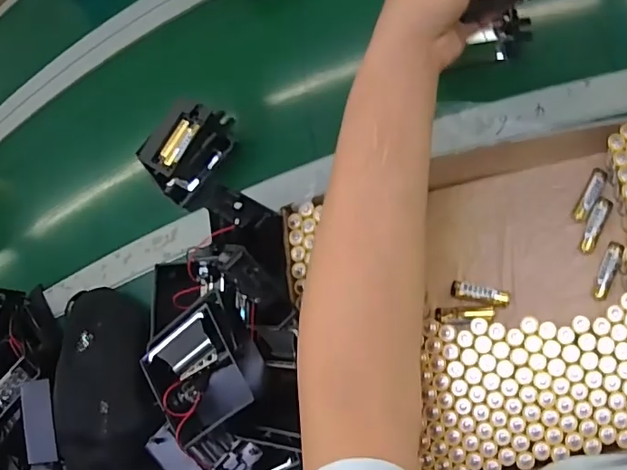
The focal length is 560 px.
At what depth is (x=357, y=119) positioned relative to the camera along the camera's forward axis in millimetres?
373

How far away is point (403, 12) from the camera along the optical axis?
1.234 ft

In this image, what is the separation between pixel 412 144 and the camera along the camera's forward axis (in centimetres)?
36.7

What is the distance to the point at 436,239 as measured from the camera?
0.468m

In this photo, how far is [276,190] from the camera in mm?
557

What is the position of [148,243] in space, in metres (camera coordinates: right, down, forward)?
(-0.191, 0.003, 0.621)

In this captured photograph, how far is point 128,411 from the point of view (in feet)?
1.634

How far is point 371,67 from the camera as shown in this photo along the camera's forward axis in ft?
1.232

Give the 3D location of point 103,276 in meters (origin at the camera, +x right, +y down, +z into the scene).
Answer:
(-0.255, 0.037, 0.635)

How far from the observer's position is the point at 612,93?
1.478 feet

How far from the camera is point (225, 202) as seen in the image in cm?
48.6

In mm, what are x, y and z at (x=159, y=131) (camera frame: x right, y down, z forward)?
(-176, -118, 599)
